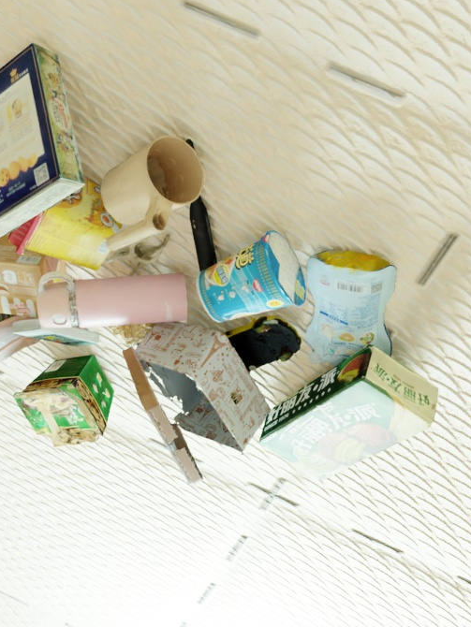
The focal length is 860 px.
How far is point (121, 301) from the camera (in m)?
1.107
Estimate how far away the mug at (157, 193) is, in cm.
102.1
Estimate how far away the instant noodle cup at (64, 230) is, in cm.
110.7
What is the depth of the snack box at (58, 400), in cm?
132.2
